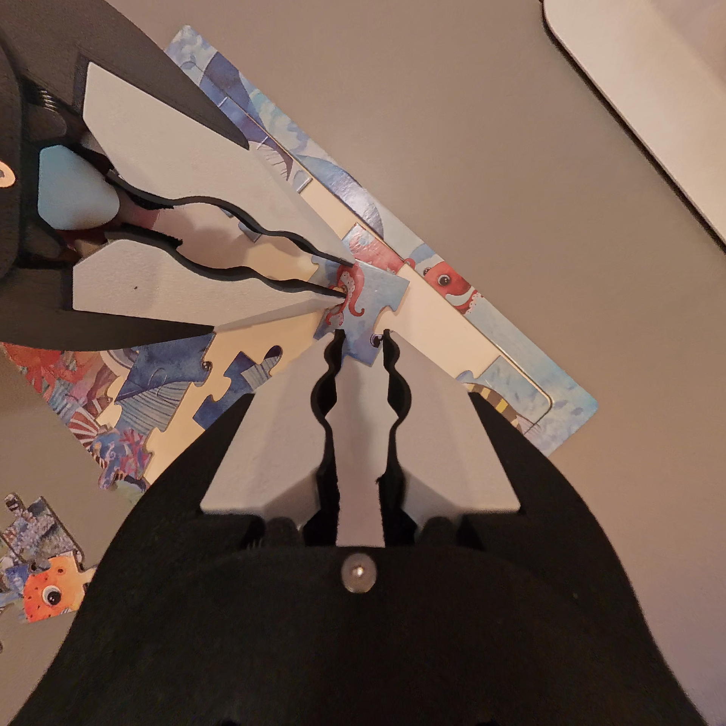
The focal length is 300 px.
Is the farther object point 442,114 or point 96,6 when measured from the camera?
point 442,114

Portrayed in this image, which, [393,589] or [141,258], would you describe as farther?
[141,258]

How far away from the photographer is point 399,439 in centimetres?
7.9

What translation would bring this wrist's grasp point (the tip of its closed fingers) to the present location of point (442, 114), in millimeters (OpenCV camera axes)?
(40, -113, 4)

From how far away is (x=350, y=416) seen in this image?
0.527 ft

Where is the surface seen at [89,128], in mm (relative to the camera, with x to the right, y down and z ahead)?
(-78, -66, 86)

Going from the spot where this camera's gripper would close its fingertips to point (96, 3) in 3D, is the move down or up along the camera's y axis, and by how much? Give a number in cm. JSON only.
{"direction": "up", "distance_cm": 7.2}

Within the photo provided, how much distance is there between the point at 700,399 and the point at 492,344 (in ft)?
0.313

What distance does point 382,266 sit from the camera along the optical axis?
160 mm

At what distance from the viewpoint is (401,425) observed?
0.270 feet

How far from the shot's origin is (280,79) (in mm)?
168

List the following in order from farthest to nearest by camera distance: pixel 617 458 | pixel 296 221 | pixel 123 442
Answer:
1. pixel 123 442
2. pixel 617 458
3. pixel 296 221

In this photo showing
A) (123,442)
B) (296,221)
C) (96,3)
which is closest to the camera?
(96,3)

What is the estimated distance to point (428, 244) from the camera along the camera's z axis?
157mm

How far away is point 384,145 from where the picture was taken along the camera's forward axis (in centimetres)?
16.1

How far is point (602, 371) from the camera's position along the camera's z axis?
0.146 m

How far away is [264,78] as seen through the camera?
169 millimetres

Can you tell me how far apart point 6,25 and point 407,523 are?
0.208 m

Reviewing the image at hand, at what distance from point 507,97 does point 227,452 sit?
0.667 feet

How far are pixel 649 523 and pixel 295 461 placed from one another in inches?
6.80

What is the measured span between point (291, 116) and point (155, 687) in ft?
0.715

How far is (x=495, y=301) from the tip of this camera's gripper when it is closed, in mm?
68

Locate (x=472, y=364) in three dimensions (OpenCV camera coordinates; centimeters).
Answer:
(5.5, 0.1, 15.4)

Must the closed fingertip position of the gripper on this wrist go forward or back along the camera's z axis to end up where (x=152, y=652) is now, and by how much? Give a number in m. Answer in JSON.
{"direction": "back", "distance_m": 0.111}

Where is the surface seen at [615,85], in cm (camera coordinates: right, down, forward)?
(11.9, -13.1, 14.4)

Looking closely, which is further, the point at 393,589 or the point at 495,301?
the point at 495,301

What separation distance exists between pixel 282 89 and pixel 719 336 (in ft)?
0.824
